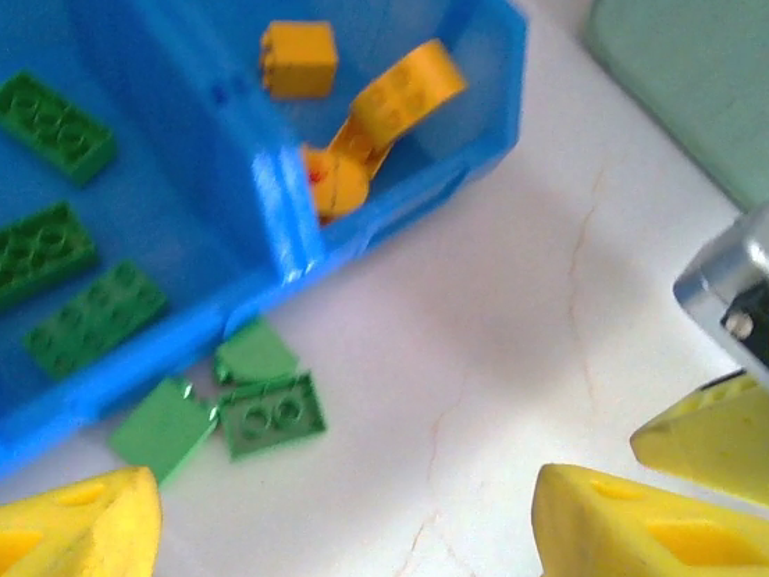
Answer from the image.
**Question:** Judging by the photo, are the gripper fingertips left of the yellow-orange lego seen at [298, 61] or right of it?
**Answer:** right

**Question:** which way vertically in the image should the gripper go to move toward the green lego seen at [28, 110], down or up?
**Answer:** up

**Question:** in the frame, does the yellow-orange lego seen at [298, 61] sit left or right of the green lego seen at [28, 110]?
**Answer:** right

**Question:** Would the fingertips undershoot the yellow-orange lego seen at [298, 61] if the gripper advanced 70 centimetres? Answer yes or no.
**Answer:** no

